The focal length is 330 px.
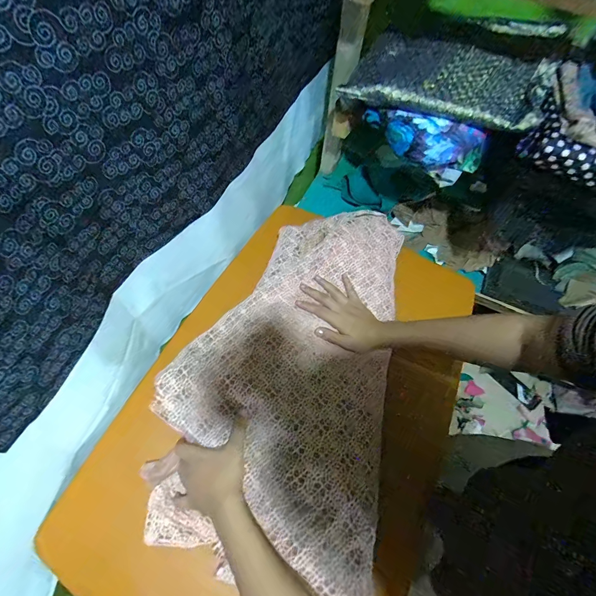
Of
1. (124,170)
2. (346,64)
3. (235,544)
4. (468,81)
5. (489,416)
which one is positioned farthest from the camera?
(489,416)

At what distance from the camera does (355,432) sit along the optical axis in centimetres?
44.4

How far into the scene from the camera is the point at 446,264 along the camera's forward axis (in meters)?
0.815

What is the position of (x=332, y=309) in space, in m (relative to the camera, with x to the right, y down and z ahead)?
(0.056, 0.020, 0.540)

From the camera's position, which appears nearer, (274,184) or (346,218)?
(346,218)

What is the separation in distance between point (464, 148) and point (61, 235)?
634mm

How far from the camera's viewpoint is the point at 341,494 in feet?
1.318

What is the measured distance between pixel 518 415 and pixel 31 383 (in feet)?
4.659

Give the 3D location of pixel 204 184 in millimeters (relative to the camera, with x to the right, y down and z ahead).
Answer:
(-145, -174, 500)

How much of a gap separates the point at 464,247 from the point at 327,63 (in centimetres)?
53.7

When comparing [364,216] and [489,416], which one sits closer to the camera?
[364,216]

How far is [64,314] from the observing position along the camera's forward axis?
36.6 centimetres

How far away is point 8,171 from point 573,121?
723mm

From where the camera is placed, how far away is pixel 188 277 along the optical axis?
643 millimetres

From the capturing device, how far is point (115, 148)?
34.9cm

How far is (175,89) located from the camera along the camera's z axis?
0.374m

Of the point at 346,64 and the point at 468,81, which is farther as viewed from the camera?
the point at 346,64

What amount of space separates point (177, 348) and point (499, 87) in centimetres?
93.1

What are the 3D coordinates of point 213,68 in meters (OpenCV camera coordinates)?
(-0.107, -0.291, 0.413)

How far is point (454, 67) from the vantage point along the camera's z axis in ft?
1.958

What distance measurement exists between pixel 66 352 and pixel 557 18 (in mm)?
881

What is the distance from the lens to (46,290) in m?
0.332

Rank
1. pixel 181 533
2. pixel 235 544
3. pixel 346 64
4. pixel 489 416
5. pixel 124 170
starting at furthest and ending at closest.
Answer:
1. pixel 489 416
2. pixel 346 64
3. pixel 181 533
4. pixel 124 170
5. pixel 235 544
